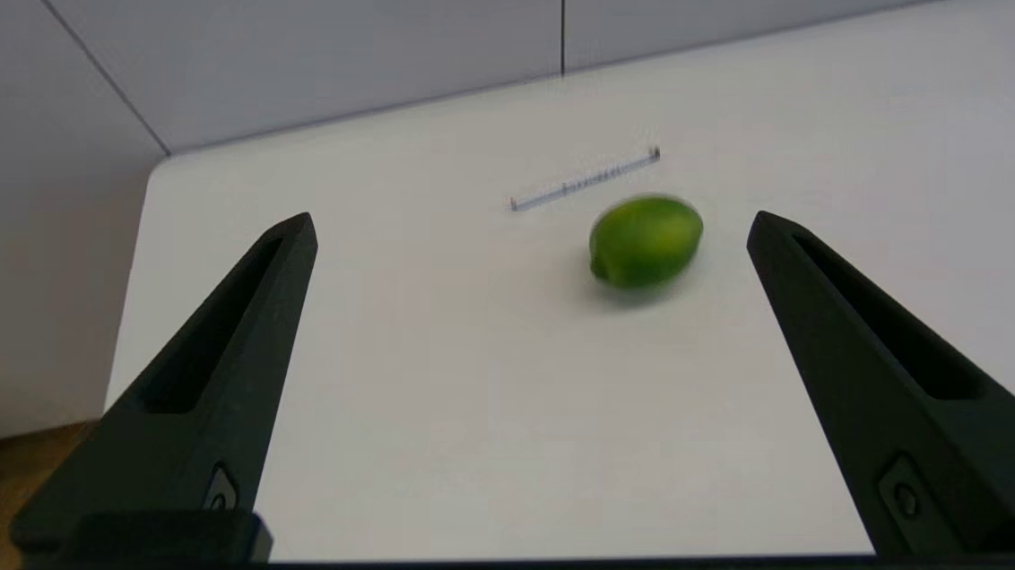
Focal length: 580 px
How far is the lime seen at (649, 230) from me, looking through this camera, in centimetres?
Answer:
The depth of the lime seen at (649, 230) is 39.8 centimetres.
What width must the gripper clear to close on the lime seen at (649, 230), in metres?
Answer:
The physical width of the lime seen at (649, 230) comes out to 0.076 metres.
